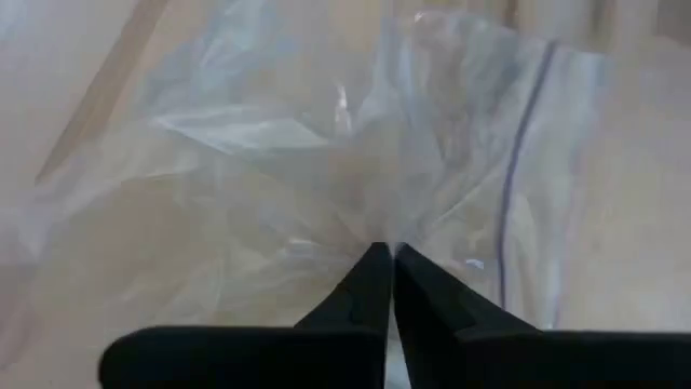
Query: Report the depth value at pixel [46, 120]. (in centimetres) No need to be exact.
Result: About 12 centimetres.
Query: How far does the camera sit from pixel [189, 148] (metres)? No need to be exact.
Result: About 0.12 metres.
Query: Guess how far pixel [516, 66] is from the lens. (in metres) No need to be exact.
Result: About 0.13 metres.
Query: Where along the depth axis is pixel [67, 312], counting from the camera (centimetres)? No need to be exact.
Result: About 11 centimetres.
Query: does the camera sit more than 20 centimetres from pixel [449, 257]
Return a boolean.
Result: False
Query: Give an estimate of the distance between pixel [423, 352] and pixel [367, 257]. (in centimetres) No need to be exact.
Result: About 3 centimetres.
